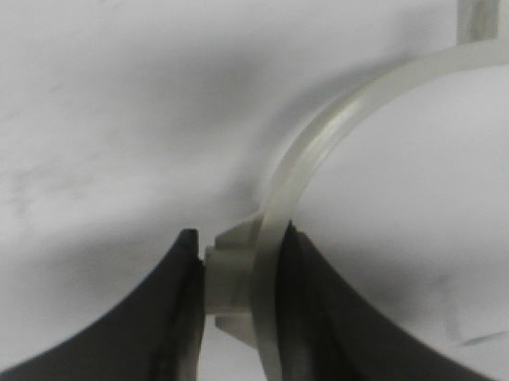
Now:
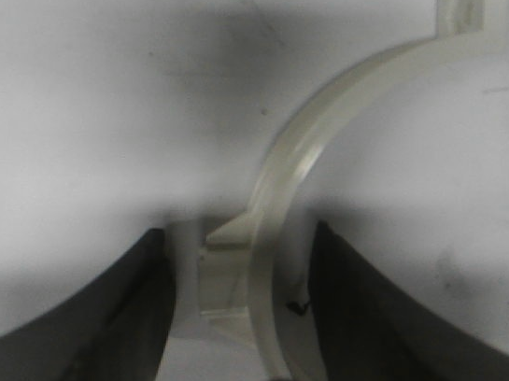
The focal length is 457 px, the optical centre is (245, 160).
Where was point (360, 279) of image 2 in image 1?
on the gripper
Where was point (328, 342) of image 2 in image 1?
on the gripper
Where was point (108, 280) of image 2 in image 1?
on the gripper
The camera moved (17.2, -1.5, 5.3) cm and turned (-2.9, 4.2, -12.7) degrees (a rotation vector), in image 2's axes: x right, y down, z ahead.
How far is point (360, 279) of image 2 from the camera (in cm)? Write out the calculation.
In image 1: it moves with the camera, so can't triangulate
Depth ≈ 9.4 cm
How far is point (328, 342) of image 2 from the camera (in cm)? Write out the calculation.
In image 1: it moves with the camera, so can't triangulate
Depth ≈ 10.9 cm
